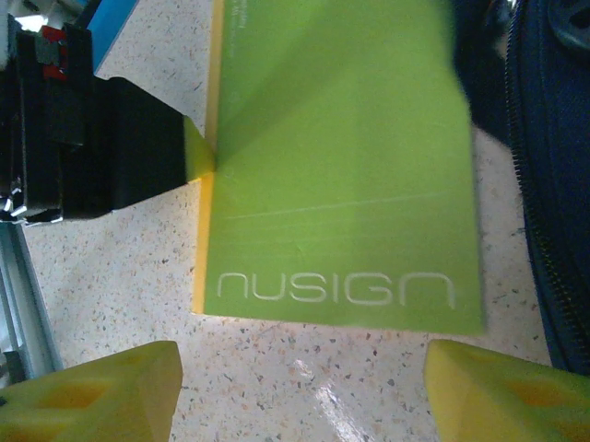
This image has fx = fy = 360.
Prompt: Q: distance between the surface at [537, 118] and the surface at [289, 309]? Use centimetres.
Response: 12.8

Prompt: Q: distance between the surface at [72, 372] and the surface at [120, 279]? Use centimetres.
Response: 20.0

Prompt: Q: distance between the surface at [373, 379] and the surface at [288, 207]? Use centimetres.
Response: 9.1

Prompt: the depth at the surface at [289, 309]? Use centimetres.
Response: 17.8

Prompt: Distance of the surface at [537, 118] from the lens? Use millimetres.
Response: 104

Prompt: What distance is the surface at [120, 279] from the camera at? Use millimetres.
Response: 256

